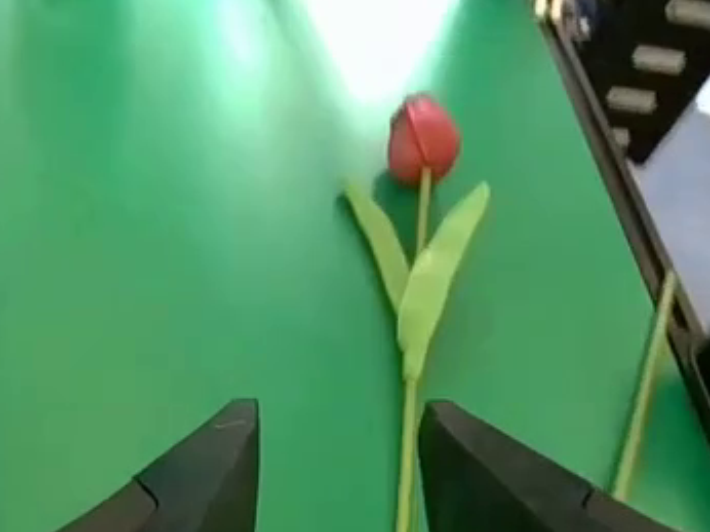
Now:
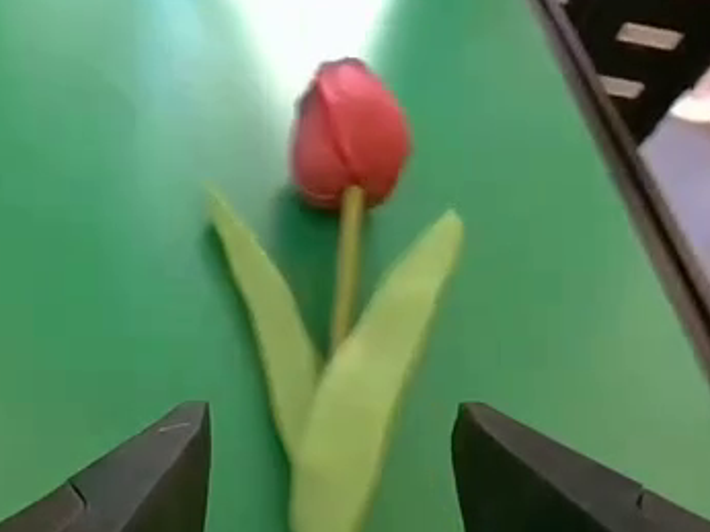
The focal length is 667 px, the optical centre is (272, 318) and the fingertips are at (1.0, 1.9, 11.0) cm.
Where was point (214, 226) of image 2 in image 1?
[343, 193]
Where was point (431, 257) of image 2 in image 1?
[471, 208]
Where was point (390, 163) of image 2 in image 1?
[449, 156]
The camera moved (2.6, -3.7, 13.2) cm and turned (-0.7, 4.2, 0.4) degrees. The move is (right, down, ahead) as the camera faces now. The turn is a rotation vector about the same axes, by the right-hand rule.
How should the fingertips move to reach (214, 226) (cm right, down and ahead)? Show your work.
Match in image 1: (343, 193)
Lens distortion: small
Corrected for the turn = (343, 193) rotated by (0.7, -4.2, -0.4) degrees = (293, 185)
Shift in x = 293 - 214 = 79 px
Pixels from centre = 293 - 272 = 21 px
Depth = (focal length × move right - pixels from centre × move ahead) / shift = (667 × 2.6 - 21 × 13.2) / 79 = (1734.2 - 277.2) / 79 = 1457 / 79 = 18.4 cm
Right of the camera = (x - centre x) × depth / focal length = (214 - 272) × 18.4 / 667 = -1.6 cm
Down from the camera = (y - centre y) × depth / focal length = (226 - 318) × 18.4 / 667 = -2.5 cm
Offset = (right, down, depth) - fingertips = (-1.6, -2.5, 18.4) - (1.0, 1.9, 11.0) = (-2.6, -4.4, 7.4) cm
If I closed now, would that point be between the fingertips? no
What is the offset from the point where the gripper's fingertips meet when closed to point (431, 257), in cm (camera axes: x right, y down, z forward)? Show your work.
Match in image 1: (471, 208)
Lens distortion: small
Corrected for the turn = (471, 208) rotated by (0.7, -4.2, -0.4) degrees = (418, 201)
Shift in y = 201 - 257 = -56 px
Pixels from centre = 201 - 318 = -117 px
Depth = (focal length × move down - pixels from centre × move ahead) / shift = (667 × (-3.7) - (-117) × 13.2) / (-56) = (-2467.9 - (-1544.4)) / (-56) = -923.5 / (-56) = 16.5 cm
Right of the camera = (x - centre x) × depth / focal length = (431 - 272) × 16.5 / 667 = 3.9 cm
Down from the camera = (y - centre y) × depth / focal length = (257 - 318) × 16.5 / 667 = -1.5 cm
Offset = (right, down, depth) - fingertips = (3.9, -1.5, 16.5) - (1.0, 1.9, 11.0) = (2.9, -3.4, 5.5) cm
If I closed now, would that point be between the fingertips? no
